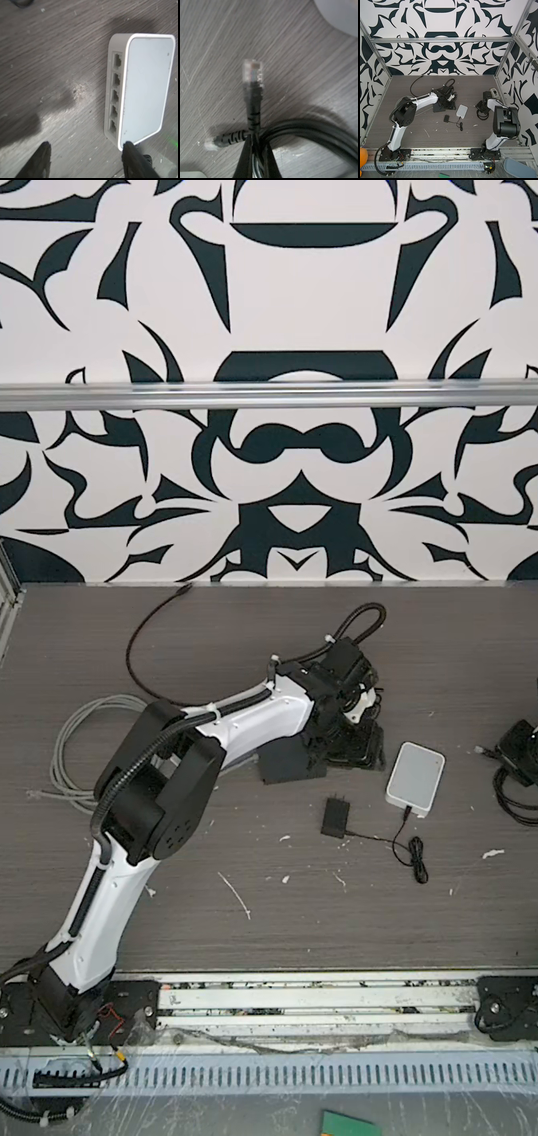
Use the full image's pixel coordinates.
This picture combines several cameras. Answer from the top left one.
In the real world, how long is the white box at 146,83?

10.3 centimeters

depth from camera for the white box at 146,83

12.5 centimeters

